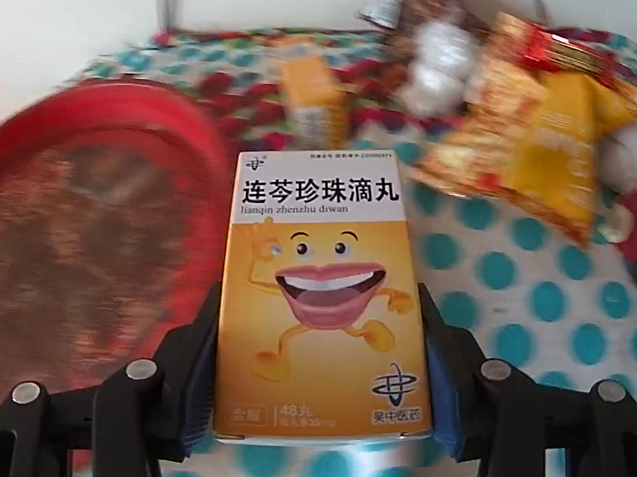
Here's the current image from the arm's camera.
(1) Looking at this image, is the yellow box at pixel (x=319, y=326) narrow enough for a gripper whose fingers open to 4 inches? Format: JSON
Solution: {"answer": true}
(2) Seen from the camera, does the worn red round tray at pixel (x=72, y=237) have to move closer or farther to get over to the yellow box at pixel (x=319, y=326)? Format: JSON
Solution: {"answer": "closer"}
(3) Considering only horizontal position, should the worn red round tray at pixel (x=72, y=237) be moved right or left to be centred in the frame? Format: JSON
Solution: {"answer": "right"}
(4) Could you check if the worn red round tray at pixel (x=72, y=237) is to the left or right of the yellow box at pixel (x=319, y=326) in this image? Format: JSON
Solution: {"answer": "left"}
